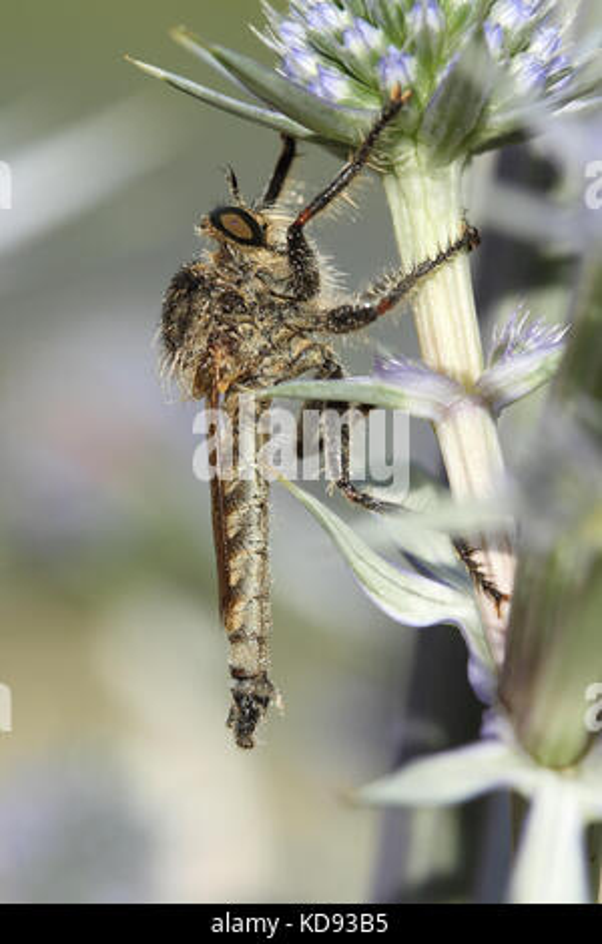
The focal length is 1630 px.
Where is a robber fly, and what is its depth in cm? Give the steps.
Pixel: (263, 348)
Edges: (239, 746), (293, 143)
Size in the image = √((293 − 239)² + (746 − 143)²) = 605 px
Real size ≈ 2.5 cm
Distance = focal length × real size ÷ size in the image = 1630 × 2.5 ÷ 605 = 6.7 cm
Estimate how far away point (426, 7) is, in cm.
5.0
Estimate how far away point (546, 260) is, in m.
0.052
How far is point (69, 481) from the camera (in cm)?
8.8
